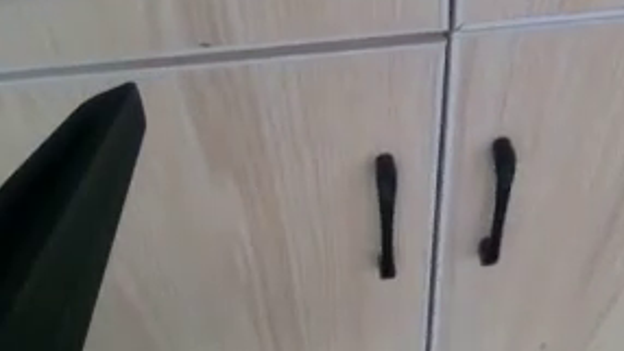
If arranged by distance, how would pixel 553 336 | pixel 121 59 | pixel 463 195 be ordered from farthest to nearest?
1. pixel 553 336
2. pixel 463 195
3. pixel 121 59

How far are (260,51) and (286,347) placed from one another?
35.0 cm

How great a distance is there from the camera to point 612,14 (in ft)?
1.09

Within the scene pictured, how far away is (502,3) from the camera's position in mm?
320

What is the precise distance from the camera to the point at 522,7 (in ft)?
1.06

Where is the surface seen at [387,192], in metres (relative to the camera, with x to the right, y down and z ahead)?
(0.047, 0.010, 0.426)

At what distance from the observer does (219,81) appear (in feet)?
1.14

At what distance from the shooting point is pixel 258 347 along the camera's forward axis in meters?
0.61

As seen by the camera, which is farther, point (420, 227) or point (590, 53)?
point (420, 227)

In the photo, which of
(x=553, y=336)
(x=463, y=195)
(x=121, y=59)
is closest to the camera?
(x=121, y=59)

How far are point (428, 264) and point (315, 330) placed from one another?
0.414 feet

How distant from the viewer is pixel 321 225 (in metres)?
0.46

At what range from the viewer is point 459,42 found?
0.34m

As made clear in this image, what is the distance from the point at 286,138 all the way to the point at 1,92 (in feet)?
0.46

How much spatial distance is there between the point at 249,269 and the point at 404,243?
0.11m

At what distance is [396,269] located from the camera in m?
0.52

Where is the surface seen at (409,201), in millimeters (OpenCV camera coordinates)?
(62, 16, 446)

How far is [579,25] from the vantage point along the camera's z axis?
1.103ft

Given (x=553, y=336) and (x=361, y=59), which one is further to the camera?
(x=553, y=336)

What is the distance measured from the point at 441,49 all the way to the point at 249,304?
27.8cm

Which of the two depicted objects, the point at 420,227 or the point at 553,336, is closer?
the point at 420,227

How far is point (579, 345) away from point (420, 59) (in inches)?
17.83

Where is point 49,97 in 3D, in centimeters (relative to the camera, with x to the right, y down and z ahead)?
(-12.2, -3.7, 34.6)
